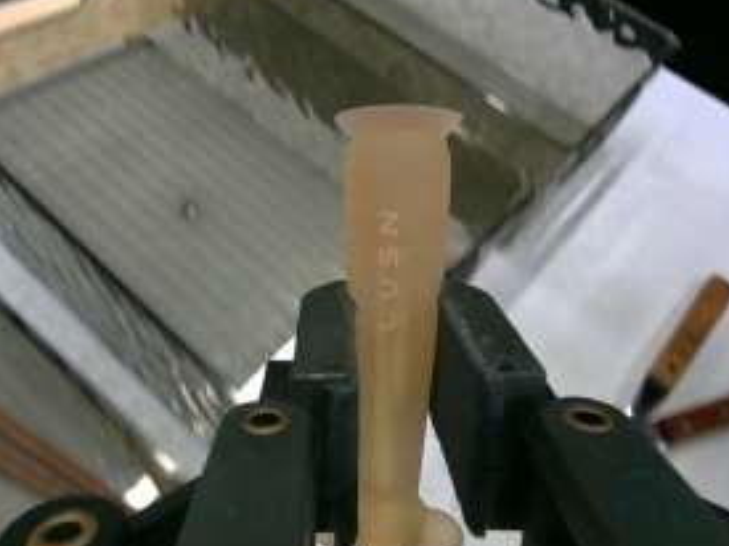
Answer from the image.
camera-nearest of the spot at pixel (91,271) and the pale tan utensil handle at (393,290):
the pale tan utensil handle at (393,290)
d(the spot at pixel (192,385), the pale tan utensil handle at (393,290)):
0.123 m
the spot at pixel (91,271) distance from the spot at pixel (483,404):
0.155 m
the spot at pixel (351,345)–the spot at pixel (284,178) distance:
0.248 m
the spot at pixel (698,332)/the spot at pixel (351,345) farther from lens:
the spot at pixel (698,332)
